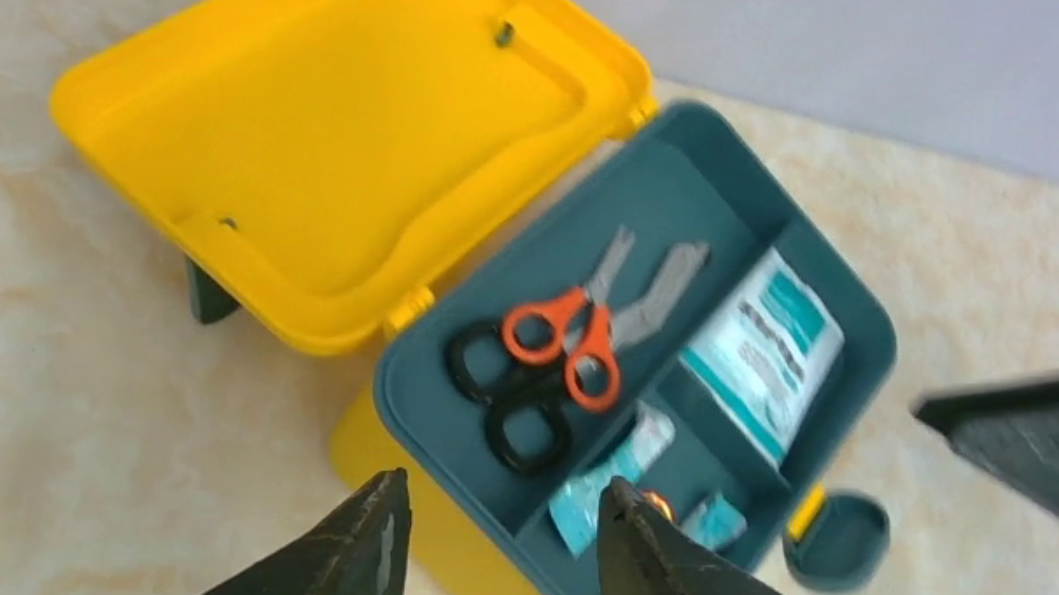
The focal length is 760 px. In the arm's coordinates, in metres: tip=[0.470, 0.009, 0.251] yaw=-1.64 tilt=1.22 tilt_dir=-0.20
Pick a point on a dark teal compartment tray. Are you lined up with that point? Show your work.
Dark teal compartment tray: at (683, 186)
Where the gripper would land if lowered straight down: (324, 584)
Error right in the image ~ 0.131 m
Error up in the image ~ 0.173 m
Image right, in the arm's axes = (cos(yaw), sin(yaw)) = (cos(-1.64), sin(-1.64)) = (-0.069, -0.998)
Image up, in the arm's axes = (-sin(yaw), cos(yaw)) = (0.998, -0.069)
Move = error right * image right + error up * image up = 0.131 * (-0.069, -0.998) + 0.173 * (0.998, -0.069) = (0.164, -0.143) m
Target = tip + move = (0.470, 0.009) + (0.164, -0.143) = (0.634, -0.134) m
Distance to move = sqrt(0.164**2 + (-0.143)**2) = 0.218 m
Lined up (within 0.02 m)? 0.218 >= 0.02, so no
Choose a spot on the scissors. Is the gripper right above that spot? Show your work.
Scissors: at (543, 380)
Where the gripper would land if lowered straight down: (324, 584)
Error right in the image ~ 0.061 m
Error up in the image ~ 0.070 m
Image right, in the arm's axes = (cos(yaw), sin(yaw)) = (cos(-1.64), sin(-1.64)) = (-0.069, -0.998)
Image up, in the arm's axes = (-sin(yaw), cos(yaw)) = (0.998, -0.069)
Move = error right * image right + error up * image up = 0.061 * (-0.069, -0.998) + 0.070 * (0.998, -0.069) = (0.066, -0.066) m
Target = tip + move = (0.470, 0.009) + (0.066, -0.066) = (0.536, -0.057) m
Distance to move = sqrt(0.066**2 + (-0.066)**2) = 0.093 m
Lined up (within 0.02 m)? 0.093 >= 0.02, so no
